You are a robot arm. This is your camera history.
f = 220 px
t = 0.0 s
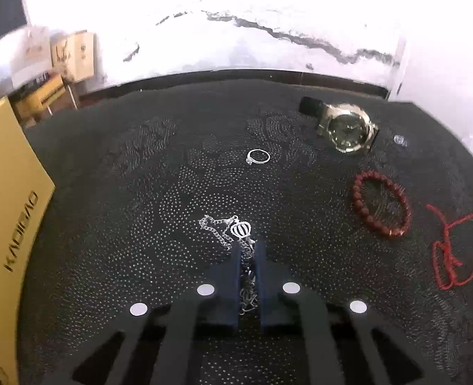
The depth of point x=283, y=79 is one hundred thirty-three centimetres.
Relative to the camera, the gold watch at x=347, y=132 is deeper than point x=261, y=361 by nine centimetres.
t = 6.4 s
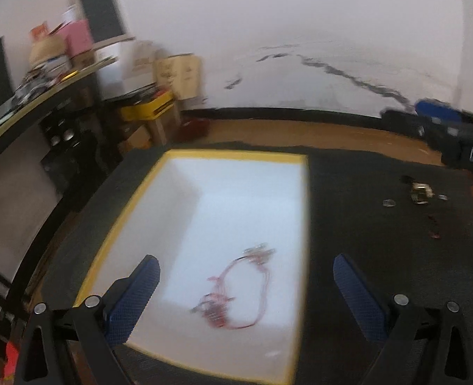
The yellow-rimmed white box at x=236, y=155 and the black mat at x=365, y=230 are twenty-seven centimetres apart.
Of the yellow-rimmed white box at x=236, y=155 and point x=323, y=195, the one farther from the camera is point x=323, y=195.
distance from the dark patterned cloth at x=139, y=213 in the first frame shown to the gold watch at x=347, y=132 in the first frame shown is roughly nineteen centimetres
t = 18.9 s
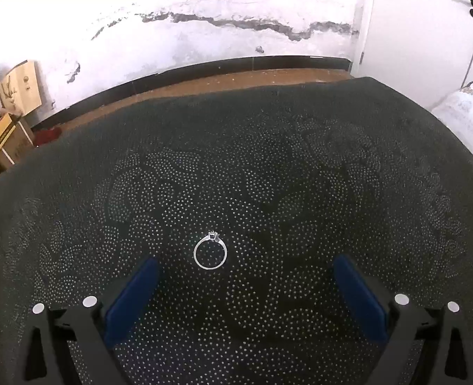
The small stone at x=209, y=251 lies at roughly twelve centimetres from the camera.
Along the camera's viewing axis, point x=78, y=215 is thirteen centimetres out.
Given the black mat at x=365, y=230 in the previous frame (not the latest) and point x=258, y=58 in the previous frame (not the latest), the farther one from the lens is point x=258, y=58 in the previous frame (not the latest).
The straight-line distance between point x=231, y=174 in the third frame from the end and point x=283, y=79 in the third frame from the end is one hundred forty-three centimetres.
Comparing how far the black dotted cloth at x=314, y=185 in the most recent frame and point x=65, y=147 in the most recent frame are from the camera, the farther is point x=65, y=147 in the most recent frame.
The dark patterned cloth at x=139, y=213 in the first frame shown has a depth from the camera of fifteen centimetres.
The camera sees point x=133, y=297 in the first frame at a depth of eleven centimetres.
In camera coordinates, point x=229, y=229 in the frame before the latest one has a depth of thirty-seven centimetres.
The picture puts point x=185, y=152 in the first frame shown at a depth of nineteen centimetres.
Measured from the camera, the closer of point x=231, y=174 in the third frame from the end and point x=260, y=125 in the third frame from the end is point x=231, y=174 in the third frame from the end.
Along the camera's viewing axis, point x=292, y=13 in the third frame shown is ninety-nine centimetres out.
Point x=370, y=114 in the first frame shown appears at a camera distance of twenty-five centimetres.
